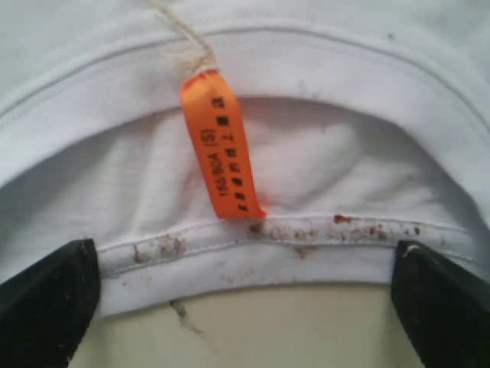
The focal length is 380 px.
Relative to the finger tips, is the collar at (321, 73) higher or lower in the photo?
In the photo, the collar at (321, 73) appears higher than the finger tips.
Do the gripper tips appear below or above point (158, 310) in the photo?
The gripper tips appear above point (158, 310) in the photo.
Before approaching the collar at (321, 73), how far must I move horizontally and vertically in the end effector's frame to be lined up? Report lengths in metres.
The gripper should go 0.021 meters right and 0.059 meters up.
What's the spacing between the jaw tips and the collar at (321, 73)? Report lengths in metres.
That's about 0.063 meters.
